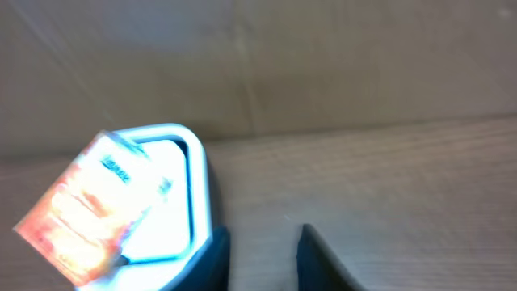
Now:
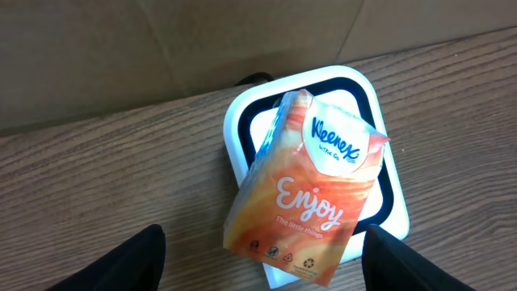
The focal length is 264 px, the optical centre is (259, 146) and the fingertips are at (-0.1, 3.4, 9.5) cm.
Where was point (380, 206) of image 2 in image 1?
[186, 247]
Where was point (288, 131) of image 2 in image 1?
[81, 155]
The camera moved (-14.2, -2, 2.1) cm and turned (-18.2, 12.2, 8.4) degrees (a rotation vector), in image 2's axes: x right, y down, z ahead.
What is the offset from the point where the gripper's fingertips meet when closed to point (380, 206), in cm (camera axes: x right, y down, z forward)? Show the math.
Match in image 1: (186, 247)
Lens distortion: small
Without the rotation = (186, 247) rotated by (18.2, -12.2, -8.4) degrees = (139, 176)
Disparity in x = 139 - 380 = -241 px
Pixels from centre = 139 - 259 = -120 px
Depth = (focal length * move right - pixels from centre * move ahead) / disparity = (264 * (-14.2) - (-120) * 2.1) / (-241) = (-3748.8 - (-252)) / (-241) = -3496.8 / (-241) = 14.5 cm
Right of the camera = (x - centre x) * depth / focal length = (380 - 259) * 14.5 / 264 = 6.6 cm
Down from the camera = (y - centre y) * depth / focal length = (206 - 146) * 14.5 / 264 = 3.3 cm
Offset = (right, down, depth) - fingertips = (6.6, 3.3, 14.5) - (-0.1, 3.4, 9.5) = (6.7, -0.1, 5.0) cm
Between the fingers? no
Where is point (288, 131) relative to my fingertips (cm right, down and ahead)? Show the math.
Match in image 1: (81, 155)
Lens distortion: small
Without the rotation = (81, 155) rotated by (18.2, -12.2, -8.4) degrees = (-26, 100)
Disparity in x = -26 - 288 = -314 px
Pixels from centre = -26 - 259 = -285 px
Depth = (focal length * move right - pixels from centre * move ahead) / disparity = (264 * (-14.2) - (-285) * 2.1) / (-314) = (-3748.8 - (-598.5)) / (-314) = -3150.3 / (-314) = 10.0 cm
Right of the camera = (x - centre x) * depth / focal length = (288 - 259) * 10.0 / 264 = 1.1 cm
Down from the camera = (y - centre y) * depth / focal length = (131 - 146) * 10.0 / 264 = -0.6 cm
Offset = (right, down, depth) - fingertips = (1.1, -0.6, 10.0) - (-0.1, 3.4, 9.5) = (1.2, -4.0, 0.5) cm
Between the fingers? no
